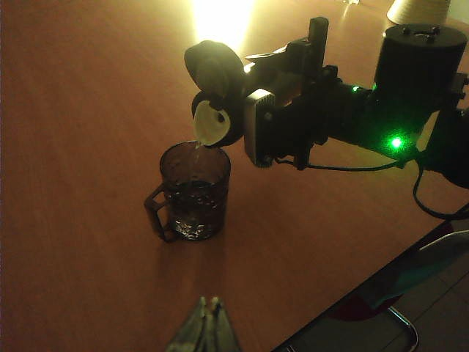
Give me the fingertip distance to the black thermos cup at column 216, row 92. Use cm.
24
